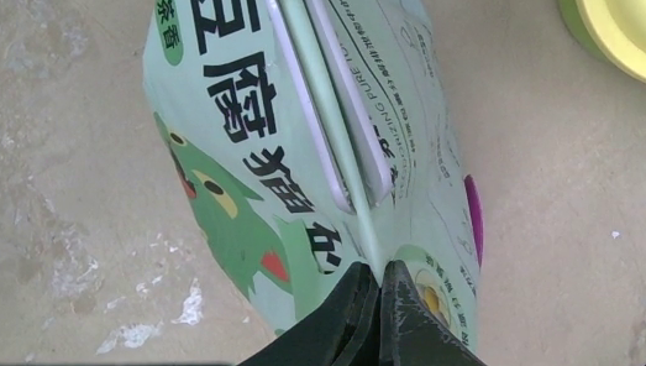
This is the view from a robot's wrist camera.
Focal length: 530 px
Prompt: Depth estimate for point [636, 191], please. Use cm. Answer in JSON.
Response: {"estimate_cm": 35}

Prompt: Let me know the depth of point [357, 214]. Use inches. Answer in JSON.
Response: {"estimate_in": 5}

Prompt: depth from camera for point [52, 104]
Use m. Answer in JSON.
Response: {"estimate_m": 0.34}

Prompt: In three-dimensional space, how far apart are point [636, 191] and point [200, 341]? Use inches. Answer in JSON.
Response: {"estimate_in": 12}

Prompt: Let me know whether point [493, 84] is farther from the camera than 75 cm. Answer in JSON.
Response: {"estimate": false}

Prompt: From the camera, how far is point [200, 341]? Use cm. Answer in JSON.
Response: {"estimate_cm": 35}

